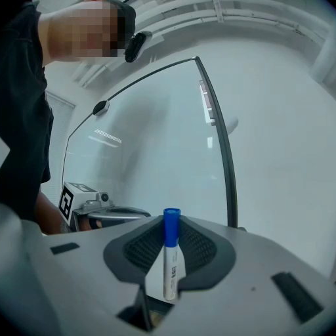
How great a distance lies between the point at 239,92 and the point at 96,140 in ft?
2.023

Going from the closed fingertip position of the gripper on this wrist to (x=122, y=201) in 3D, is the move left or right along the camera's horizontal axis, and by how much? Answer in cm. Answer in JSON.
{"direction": "left", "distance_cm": 14.6}

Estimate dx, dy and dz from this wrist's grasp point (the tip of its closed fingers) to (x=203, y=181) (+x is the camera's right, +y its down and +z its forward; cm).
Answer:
(8.2, -2.4, 10.5)

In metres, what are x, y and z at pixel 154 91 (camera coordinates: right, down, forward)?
(-0.052, -0.283, 0.313)

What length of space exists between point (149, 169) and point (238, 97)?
33.7 centimetres

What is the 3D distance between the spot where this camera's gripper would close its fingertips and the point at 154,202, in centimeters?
15.5

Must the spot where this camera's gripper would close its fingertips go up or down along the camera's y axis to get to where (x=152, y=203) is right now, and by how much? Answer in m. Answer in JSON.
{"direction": "down", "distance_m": 0.042}

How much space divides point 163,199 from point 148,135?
191 millimetres

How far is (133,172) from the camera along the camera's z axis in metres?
0.295

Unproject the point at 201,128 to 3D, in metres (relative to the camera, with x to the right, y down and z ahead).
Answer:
(0.083, -0.098, 0.226)

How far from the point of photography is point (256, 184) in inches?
7.11

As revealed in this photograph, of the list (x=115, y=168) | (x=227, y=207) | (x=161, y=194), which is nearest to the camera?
(x=227, y=207)

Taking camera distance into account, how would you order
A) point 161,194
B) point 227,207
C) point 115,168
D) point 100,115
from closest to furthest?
point 227,207, point 161,194, point 115,168, point 100,115

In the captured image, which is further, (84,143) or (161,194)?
(84,143)

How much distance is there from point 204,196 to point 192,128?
16.9 centimetres

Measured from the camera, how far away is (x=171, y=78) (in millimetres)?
293

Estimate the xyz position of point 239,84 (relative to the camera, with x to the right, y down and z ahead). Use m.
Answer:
(0.227, -0.268, 0.218)

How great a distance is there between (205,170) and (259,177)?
0.134 meters

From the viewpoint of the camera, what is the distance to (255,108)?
0.193 m

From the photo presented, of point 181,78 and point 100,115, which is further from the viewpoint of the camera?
point 100,115

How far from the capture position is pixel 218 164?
0.200 metres

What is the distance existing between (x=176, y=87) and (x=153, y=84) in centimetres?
11.7

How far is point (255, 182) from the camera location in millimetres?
182

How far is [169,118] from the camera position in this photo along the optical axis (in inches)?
10.60

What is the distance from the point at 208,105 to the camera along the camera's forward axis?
0.726 feet

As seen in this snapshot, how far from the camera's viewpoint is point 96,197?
0.559 feet
